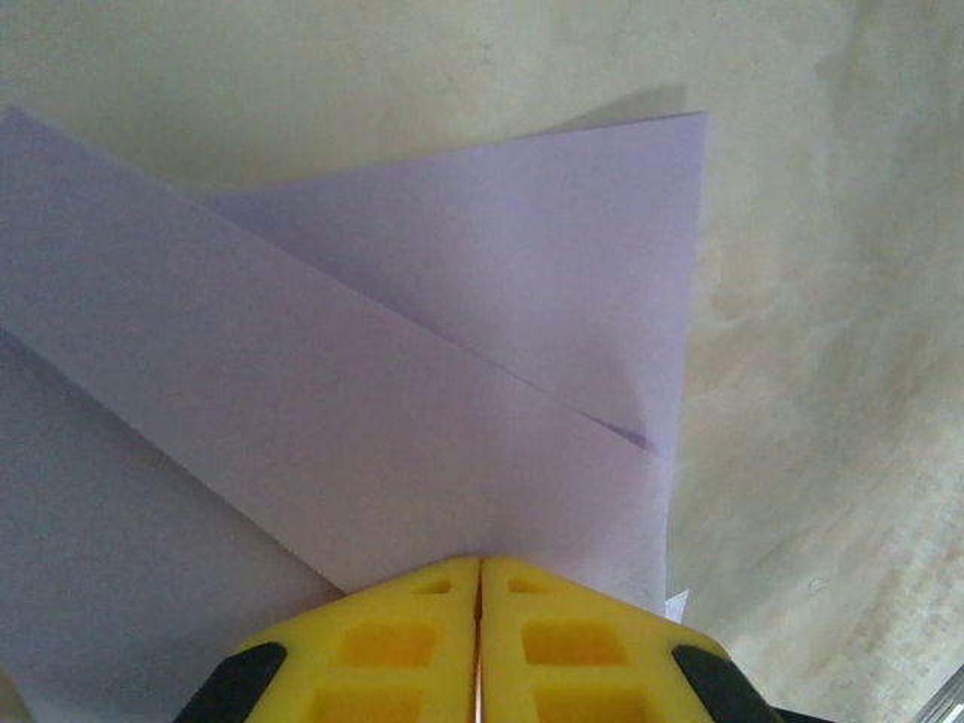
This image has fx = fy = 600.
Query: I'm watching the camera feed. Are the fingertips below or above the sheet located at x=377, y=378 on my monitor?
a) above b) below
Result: b)
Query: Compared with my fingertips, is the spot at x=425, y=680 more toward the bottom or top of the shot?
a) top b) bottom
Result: b)
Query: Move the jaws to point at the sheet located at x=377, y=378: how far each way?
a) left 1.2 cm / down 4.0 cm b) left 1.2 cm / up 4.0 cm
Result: b)
